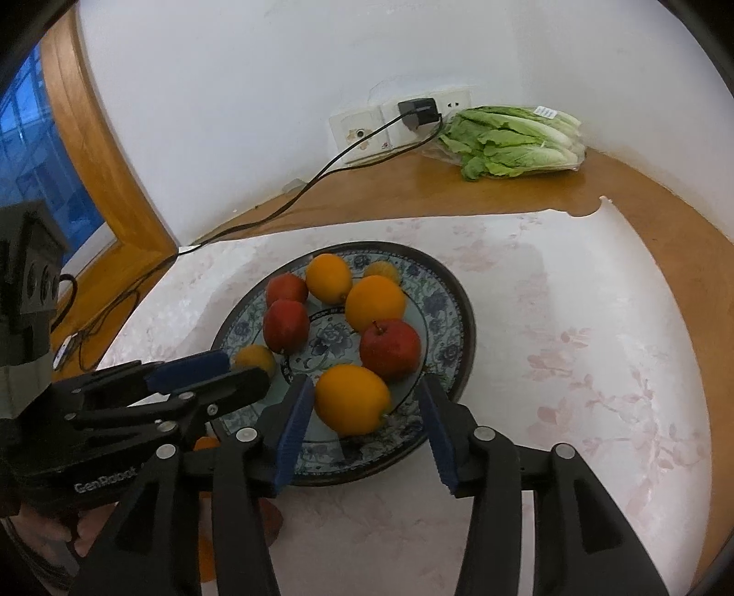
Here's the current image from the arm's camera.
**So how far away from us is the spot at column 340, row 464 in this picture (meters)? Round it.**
About 0.12 m.

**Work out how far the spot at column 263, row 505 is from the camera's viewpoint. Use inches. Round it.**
About 4 in.

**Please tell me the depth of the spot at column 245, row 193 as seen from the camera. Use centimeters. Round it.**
About 42 cm.

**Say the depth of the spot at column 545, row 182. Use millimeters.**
About 267 mm.

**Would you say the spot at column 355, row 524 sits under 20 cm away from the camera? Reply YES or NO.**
YES.

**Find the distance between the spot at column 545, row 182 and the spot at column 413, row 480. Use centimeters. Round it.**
About 34 cm.

